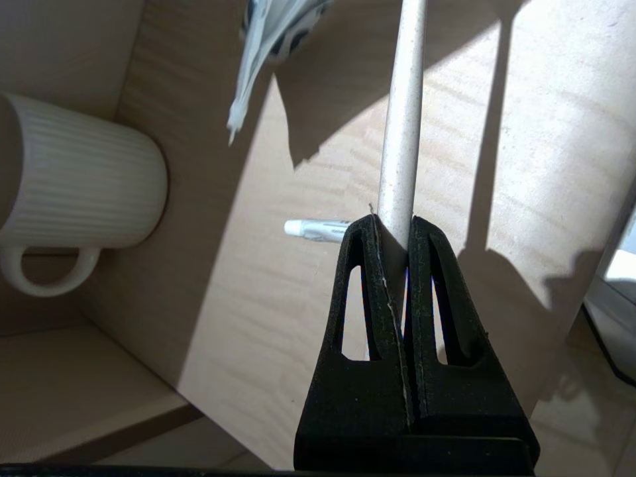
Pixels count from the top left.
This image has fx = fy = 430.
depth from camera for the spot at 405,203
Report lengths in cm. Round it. That's 12 centimetres.
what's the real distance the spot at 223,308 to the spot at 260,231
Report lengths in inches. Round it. About 2 inches.
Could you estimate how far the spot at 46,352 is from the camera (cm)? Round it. 32 centimetres, roughly.
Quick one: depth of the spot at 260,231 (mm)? 277 millimetres, roughly.
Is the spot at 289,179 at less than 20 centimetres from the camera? No.
